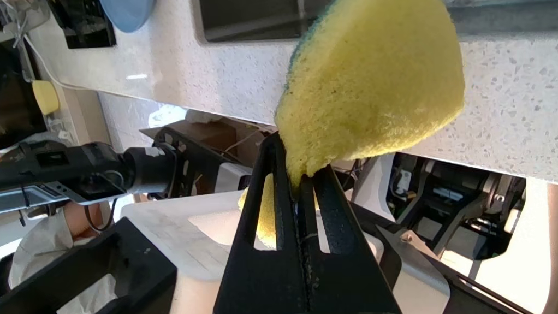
the spot at (515, 242) distance to camera ... 96.0 centimeters.
closer to camera (the spot at (468, 64) vs the spot at (278, 49)) ... The spot at (468, 64).
the spot at (10, 102) depth value ... 120.9 centimeters.
the spot at (496, 225) depth value ... 102.4 centimeters.
